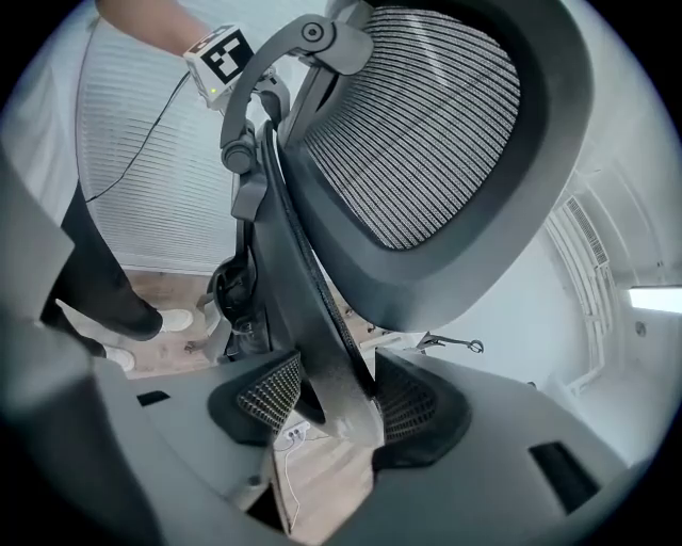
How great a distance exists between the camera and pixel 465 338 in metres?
1.694

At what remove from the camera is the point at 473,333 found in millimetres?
1660

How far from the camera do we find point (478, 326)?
5.396 feet

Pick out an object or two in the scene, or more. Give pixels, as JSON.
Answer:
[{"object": "mesh", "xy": [426, 129]}]
